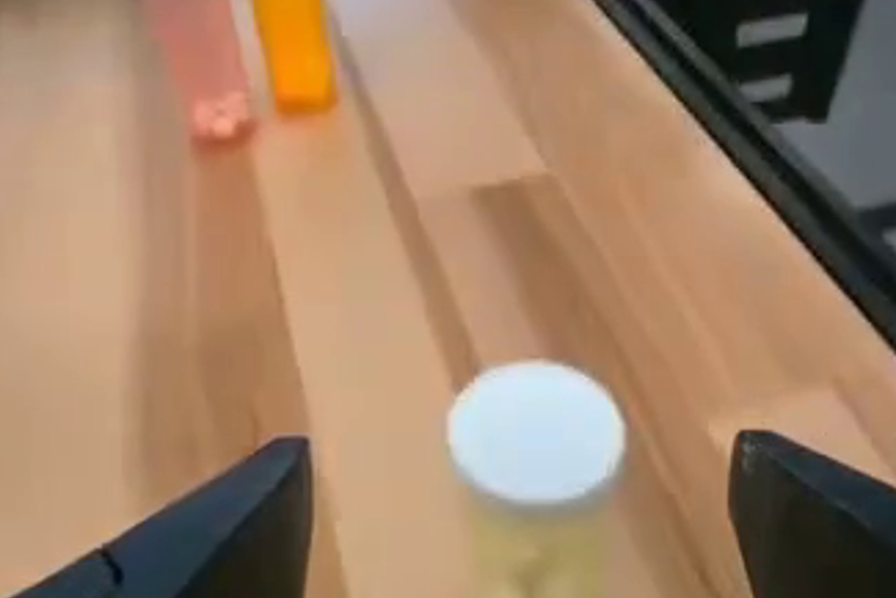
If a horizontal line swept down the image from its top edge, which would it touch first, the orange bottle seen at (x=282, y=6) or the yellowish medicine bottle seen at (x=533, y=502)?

The orange bottle

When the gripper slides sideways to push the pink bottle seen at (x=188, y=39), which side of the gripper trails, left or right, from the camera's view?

Right

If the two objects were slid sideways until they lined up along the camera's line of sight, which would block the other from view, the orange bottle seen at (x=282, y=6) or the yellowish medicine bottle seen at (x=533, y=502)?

The yellowish medicine bottle

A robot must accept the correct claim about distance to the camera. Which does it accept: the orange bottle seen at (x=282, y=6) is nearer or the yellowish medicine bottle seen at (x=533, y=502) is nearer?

The yellowish medicine bottle is nearer

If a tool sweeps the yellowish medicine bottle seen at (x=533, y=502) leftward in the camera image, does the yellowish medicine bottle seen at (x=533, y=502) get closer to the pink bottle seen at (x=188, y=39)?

Yes

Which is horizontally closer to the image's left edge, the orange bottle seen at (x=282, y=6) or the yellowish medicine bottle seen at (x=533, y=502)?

The orange bottle

